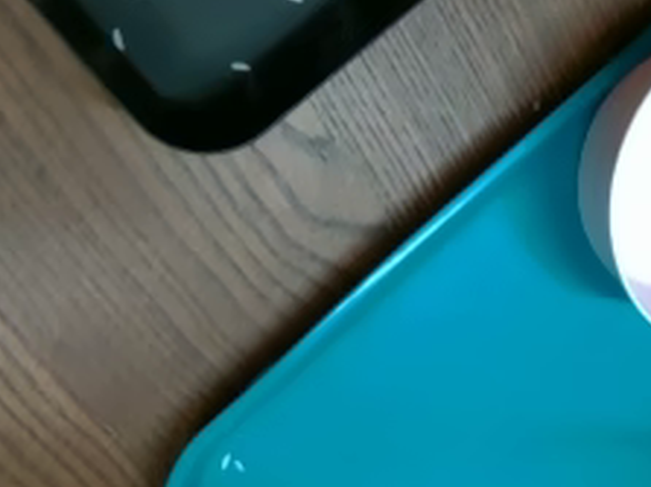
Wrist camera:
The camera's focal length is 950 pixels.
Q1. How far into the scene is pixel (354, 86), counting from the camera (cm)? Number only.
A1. 32.5

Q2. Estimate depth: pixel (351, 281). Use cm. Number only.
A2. 34.2

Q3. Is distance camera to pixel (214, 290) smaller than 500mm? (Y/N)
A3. Y

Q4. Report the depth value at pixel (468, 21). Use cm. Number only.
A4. 32.9

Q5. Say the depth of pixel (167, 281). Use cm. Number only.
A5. 32.5

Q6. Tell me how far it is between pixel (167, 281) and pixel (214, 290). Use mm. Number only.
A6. 16

